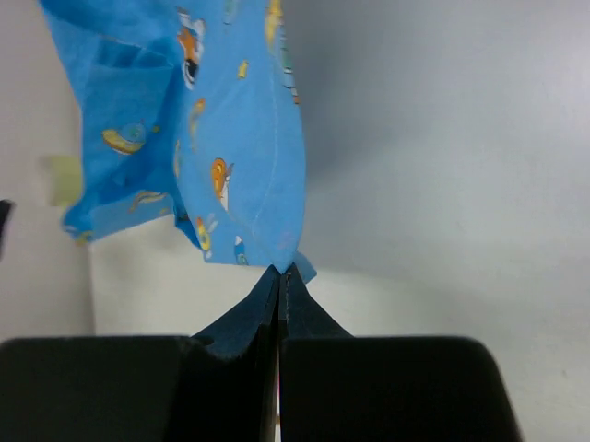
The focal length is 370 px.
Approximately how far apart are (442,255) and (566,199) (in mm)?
94

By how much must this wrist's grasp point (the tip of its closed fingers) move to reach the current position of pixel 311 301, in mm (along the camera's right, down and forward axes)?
(9, 2, -48)

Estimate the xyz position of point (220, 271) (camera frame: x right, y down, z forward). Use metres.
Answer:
(-0.103, 0.064, 0.493)

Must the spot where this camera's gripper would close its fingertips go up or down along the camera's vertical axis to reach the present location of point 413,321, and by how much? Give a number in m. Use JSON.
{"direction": "down", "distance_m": 0.067}

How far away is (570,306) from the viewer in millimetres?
248

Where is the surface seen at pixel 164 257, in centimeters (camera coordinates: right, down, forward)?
(-21.3, 5.4, 58.6)

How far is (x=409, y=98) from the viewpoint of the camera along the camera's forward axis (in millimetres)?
309

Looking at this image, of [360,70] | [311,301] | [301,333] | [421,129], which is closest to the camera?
[301,333]

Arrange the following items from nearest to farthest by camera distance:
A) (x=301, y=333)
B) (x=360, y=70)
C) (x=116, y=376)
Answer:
(x=116, y=376)
(x=301, y=333)
(x=360, y=70)

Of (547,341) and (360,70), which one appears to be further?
(360,70)

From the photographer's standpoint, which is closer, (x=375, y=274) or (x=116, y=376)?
(x=116, y=376)

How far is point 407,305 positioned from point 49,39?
2.608 feet

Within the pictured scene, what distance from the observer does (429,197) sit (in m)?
0.304

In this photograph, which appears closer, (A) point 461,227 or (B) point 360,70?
(A) point 461,227

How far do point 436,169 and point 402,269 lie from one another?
0.091 m

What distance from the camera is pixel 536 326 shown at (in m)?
0.261

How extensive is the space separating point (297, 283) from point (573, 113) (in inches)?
9.47

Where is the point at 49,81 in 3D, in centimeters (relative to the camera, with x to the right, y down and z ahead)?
(-47.4, -27.3, 69.0)

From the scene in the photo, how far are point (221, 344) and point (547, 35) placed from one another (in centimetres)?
29.9

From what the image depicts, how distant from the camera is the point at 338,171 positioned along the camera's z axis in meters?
0.359

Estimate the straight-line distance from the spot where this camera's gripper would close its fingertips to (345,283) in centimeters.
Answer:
22.5

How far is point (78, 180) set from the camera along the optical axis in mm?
562

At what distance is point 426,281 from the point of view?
1.016 ft

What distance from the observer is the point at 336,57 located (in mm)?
354

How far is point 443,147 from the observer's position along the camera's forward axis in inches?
11.55

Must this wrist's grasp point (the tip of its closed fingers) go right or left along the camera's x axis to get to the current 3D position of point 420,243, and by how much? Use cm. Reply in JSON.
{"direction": "right", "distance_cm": 11.1}

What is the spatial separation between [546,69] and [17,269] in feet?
2.782
